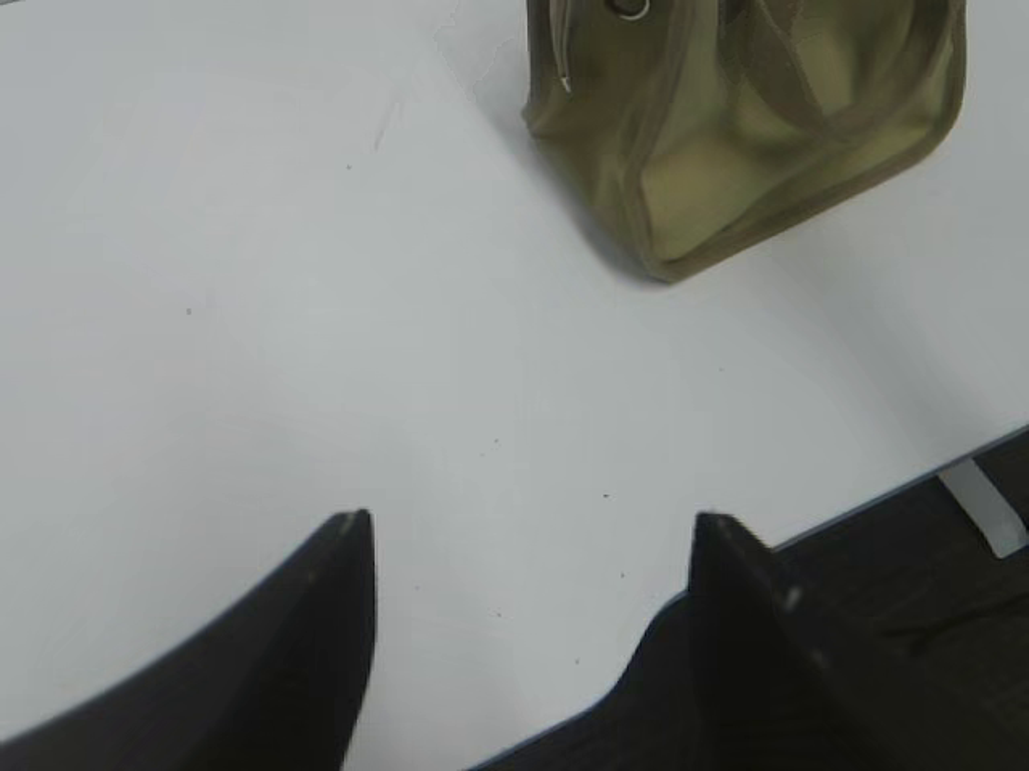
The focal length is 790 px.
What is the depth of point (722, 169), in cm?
39.7
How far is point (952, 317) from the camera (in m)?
0.41
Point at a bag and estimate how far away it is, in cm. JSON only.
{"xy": [756, 129], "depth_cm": 39.3}
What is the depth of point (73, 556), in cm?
35.7
